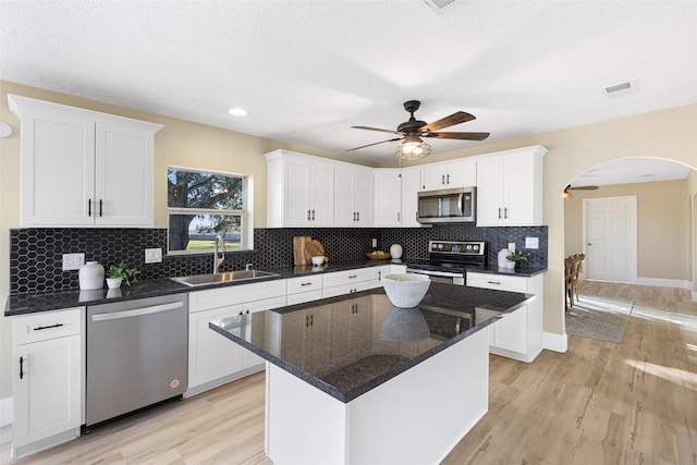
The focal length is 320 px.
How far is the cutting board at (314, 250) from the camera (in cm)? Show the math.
Edges: (311, 238), (311, 261)
Actual size: about 29.7 cm
Size in pixels = 261 - 238 = 23 px
Depth = focal length * actual size / size in pixels = 320 * 29.7 / 23 = 413.2 cm
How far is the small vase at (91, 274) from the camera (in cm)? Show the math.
Edges: (92, 261), (92, 290)
Actual size: about 22.1 cm
Size in pixels = 290 - 261 = 29 px
Depth = focal length * actual size / size in pixels = 320 * 22.1 / 29 = 243.9 cm
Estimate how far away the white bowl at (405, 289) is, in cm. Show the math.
Edges: (381, 282), (430, 282)
Actual size: about 27.0 cm
Size in pixels = 430 - 381 = 49 px
Depth = focal length * actual size / size in pixels = 320 * 27.0 / 49 = 176.3 cm
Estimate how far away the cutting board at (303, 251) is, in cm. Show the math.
Edges: (301, 236), (301, 266)
Actual size: about 38.3 cm
Size in pixels = 266 - 236 = 30 px
Depth = focal length * actual size / size in pixels = 320 * 38.3 / 30 = 408.5 cm
